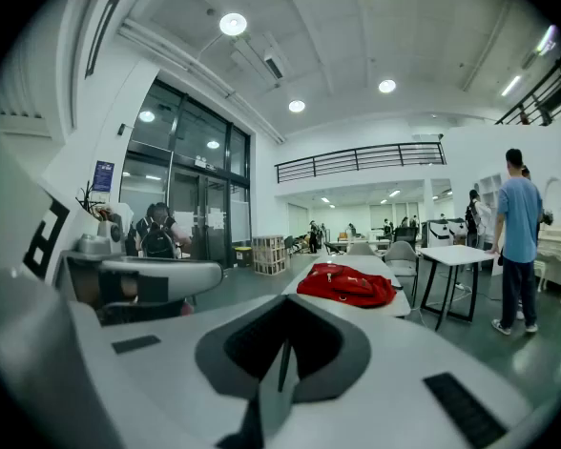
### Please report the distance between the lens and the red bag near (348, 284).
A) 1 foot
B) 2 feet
B

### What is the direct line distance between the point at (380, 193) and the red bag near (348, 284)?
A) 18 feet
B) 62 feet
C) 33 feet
A

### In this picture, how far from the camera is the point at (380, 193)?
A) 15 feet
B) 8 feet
A

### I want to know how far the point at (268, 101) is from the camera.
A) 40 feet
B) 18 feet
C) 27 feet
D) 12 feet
D

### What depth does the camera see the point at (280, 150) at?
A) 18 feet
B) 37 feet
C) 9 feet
A

